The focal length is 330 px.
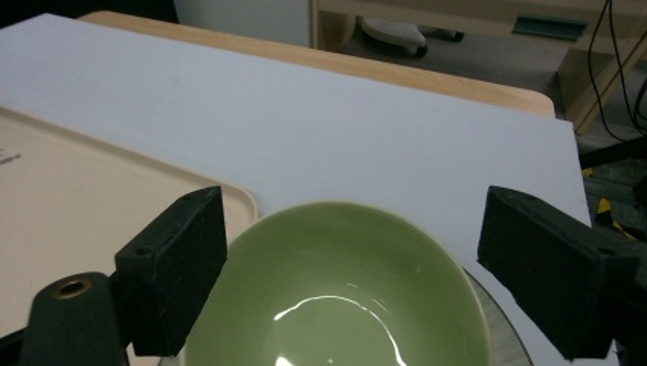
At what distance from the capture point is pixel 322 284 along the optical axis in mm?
194

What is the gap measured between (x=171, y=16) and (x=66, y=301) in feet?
5.49

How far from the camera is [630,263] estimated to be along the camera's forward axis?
6.1 centimetres

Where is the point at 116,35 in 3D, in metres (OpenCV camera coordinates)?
(-0.317, -0.226, 0.507)

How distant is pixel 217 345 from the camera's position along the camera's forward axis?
0.15 meters

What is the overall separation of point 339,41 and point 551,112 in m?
1.51

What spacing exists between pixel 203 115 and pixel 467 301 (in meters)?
0.31

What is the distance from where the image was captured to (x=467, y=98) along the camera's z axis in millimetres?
414

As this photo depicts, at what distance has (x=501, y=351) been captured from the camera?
16.8 cm

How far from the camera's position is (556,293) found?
7.1cm

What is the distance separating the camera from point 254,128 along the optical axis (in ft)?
1.10

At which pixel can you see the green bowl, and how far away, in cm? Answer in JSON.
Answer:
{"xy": [344, 298], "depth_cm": 19.3}

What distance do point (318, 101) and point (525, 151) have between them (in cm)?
21.6

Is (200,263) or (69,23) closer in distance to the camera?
(200,263)

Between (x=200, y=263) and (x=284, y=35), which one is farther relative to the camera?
(x=284, y=35)

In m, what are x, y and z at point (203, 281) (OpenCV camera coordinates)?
(-0.029, 0.024, 0.081)

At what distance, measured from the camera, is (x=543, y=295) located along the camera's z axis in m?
0.07

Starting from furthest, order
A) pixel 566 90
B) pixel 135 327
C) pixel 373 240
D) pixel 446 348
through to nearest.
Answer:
1. pixel 566 90
2. pixel 373 240
3. pixel 446 348
4. pixel 135 327
